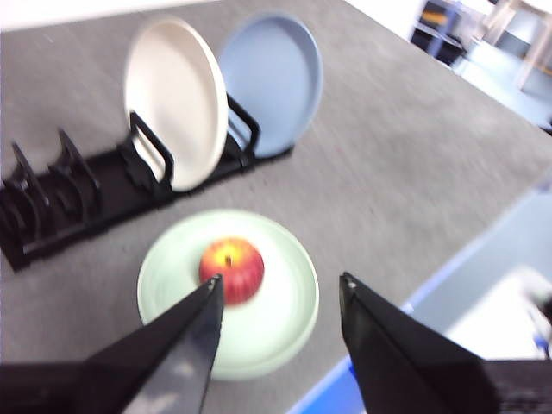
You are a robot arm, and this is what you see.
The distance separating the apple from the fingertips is 11.3 inches.
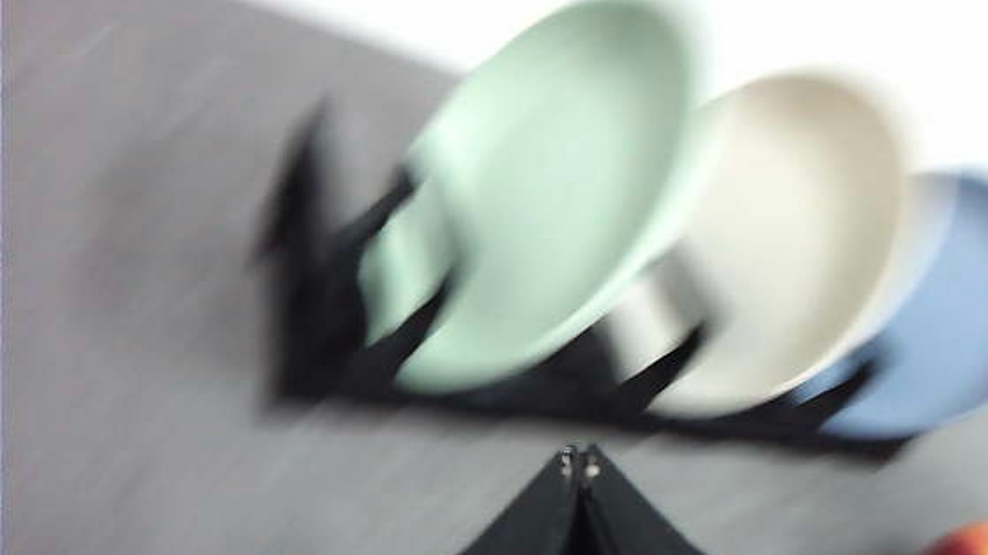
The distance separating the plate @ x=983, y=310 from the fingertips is 17.2 inches.
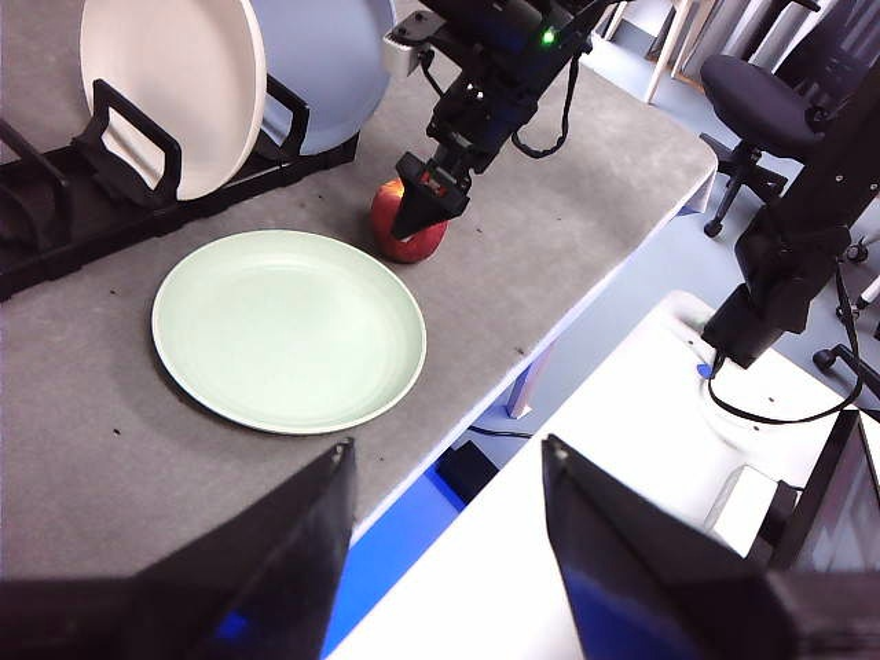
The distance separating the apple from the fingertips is 17.5 inches.
